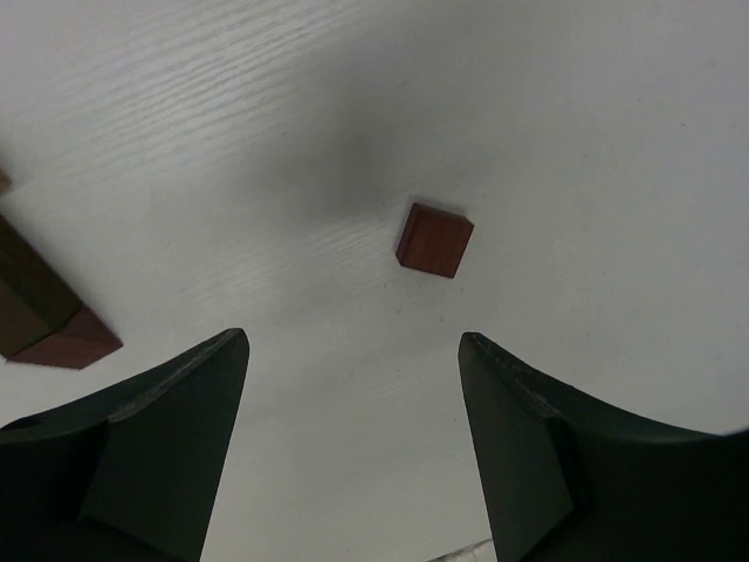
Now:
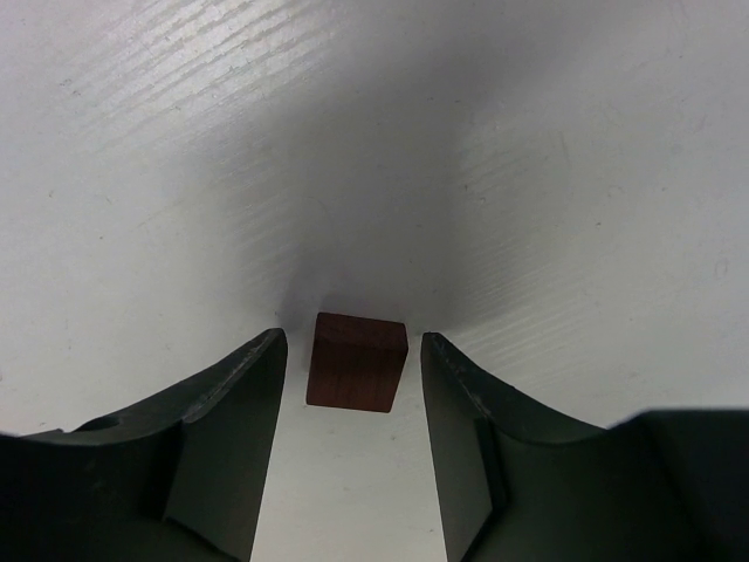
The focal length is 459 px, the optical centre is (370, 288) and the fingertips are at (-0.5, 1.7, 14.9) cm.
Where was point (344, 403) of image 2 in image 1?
[426, 265]
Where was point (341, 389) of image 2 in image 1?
[427, 252]
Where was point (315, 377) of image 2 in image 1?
[412, 242]
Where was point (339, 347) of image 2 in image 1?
[429, 217]
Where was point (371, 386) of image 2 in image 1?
[445, 255]
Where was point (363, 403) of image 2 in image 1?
[438, 266]
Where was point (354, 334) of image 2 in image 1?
[437, 214]
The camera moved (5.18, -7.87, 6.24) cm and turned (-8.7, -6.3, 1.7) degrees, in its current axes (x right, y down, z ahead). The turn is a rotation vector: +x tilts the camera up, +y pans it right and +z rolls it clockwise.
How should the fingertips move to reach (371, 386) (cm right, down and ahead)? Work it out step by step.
In image 1: (445, 255)
Lens distortion: small
Without the rotation = (445, 255) rotated by (8.7, 6.3, -1.7) degrees = (498, 179)
Shift in y = 179 − 386 = -207 px
Pixels from centre = 179 − 288 = -109 px
Depth = (focal length × move down − pixels from centre × move ahead) ÷ shift = (459 × (-7.87) − (-109) × 6.24) ÷ (-207) = (-3612.33 − (-680.16)) ÷ (-207) = -2932.17 ÷ (-207) = 14.2 cm
Right of the camera = (x − centre x) × depth ÷ focal length = (371 − 370) × 14.2 ÷ 459 = 0.0 cm
Down from the camera = (y − centre y) × depth ÷ focal length = (386 − 288) × 14.2 ÷ 459 = 3.0 cm
From the fingertips = (right, down, depth) − fingertips = (0.0, 3.0, 14.2) − (-0.5, 1.7, 14.9) = (0.5, 1.3, -0.7) cm
Between the fingers? yes
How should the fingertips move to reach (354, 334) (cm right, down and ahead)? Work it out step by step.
In image 1: (437, 214)
Lens distortion: small
Without the rotation = (437, 214) rotated by (8.7, 6.3, -1.7) degrees = (490, 135)
Shift in y = 135 − 334 = -199 px
Pixels from centre = 135 − 288 = -153 px
Depth = (focal length × move down − pixels from centre × move ahead) ÷ shift = (459 × (-7.87) − (-153) × 6.24) ÷ (-199) = (-3612.33 − (-954.72)) ÷ (-199) = -2657.61 ÷ (-199) = 13.4 cm
Right of the camera = (x − centre x) × depth ÷ focal length = (354 − 370) × 13.4 ÷ 459 = -0.5 cm
Down from the camera = (y − centre y) × depth ÷ focal length = (334 − 288) × 13.4 ÷ 459 = 1.3 cm
From the fingertips = (right, down, depth) − fingertips = (-0.5, 1.3, 13.4) − (-0.5, 1.7, 14.9) = (0.0, -0.4, -1.5) cm
Between the fingers? maybe
